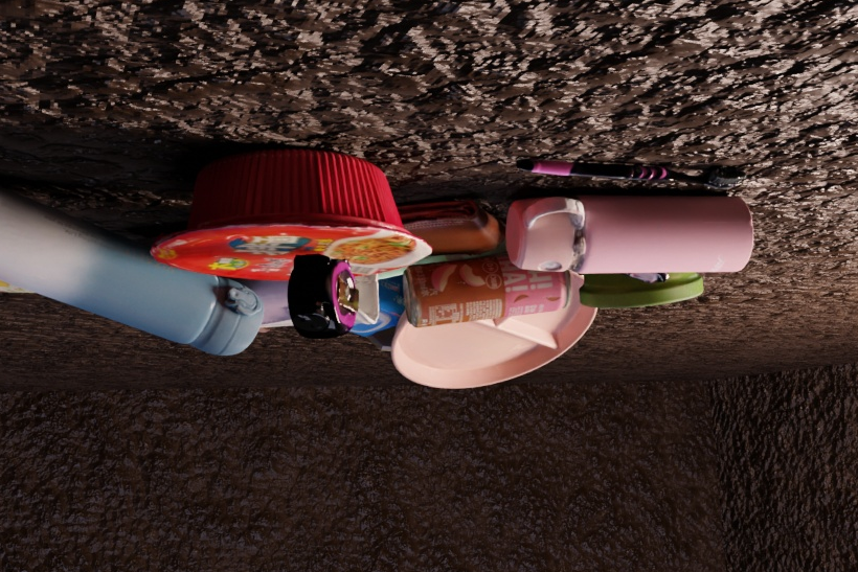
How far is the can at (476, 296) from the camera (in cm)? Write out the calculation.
Edge pixels: (404, 296), (569, 279)
Physical size across the line of sight ~ 15.1 cm
Size in the image = sqrt((569 - 404)**2 + (296 - 279)**2) = 166 px
Focal length ~ 960 px
Depth = focal length * physical size / size in the image = 960 * 15.1 / 166 = 87.3 cm
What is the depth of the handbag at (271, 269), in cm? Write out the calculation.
Edge pixels: (153, 246), (379, 313)
Physical size across the line of sight ~ 21.4 cm
Size in the image = sqrt((379 - 153)**2 + (313 - 246)**2) = 236 px
Depth = focal length * physical size / size in the image = 960 * 21.4 / 236 = 87.1 cm
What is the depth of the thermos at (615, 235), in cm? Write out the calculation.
Edge pixels: (506, 235), (753, 235)
Physical size across the line of sight ~ 20.2 cm
Size in the image = 753 - 506 = 247 px
Depth = focal length * physical size / size in the image = 960 * 20.2 / 247 = 78.5 cm
